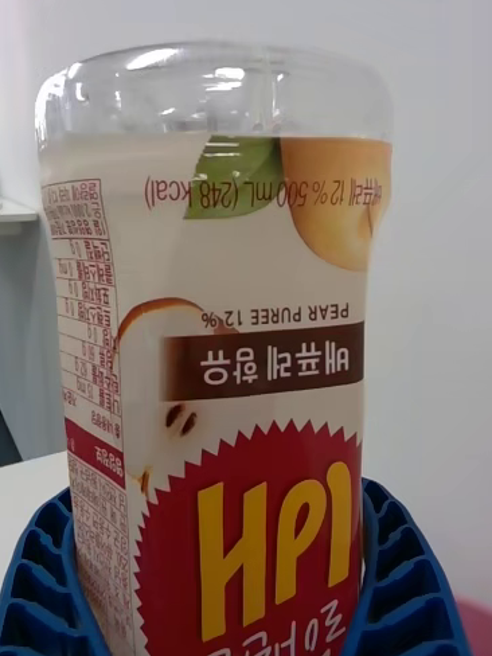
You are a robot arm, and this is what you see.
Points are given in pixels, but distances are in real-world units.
Straight-line distance, the point at column 374, row 397 to the point at column 476, row 54?

Approximately 28 cm.

Straight-line distance, the point at column 371, row 373 to the point at column 480, row 53?

Approximately 26 cm.

Straight-line distance, the point at column 374, row 378 to the point at column 487, row 344?

Approximately 12 cm.

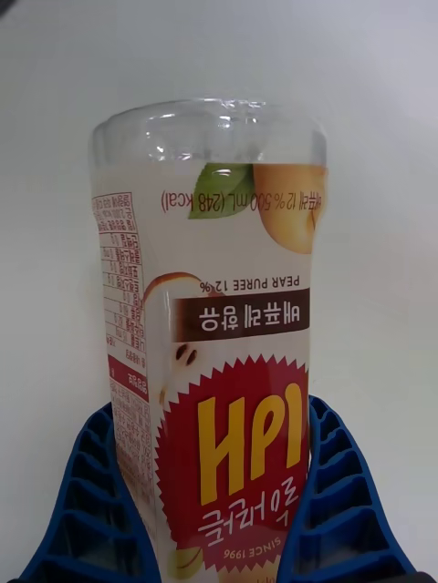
Straight-line distance, the point at column 328, row 164 to the point at column 22, row 350?

Approximately 23 cm.

Straight-line distance, the point at column 314, row 268 to the point at column 77, row 235?

Approximately 15 cm.

Straight-line distance, the point at column 410, row 98 to the point at column 16, row 550?

Approximately 41 cm.

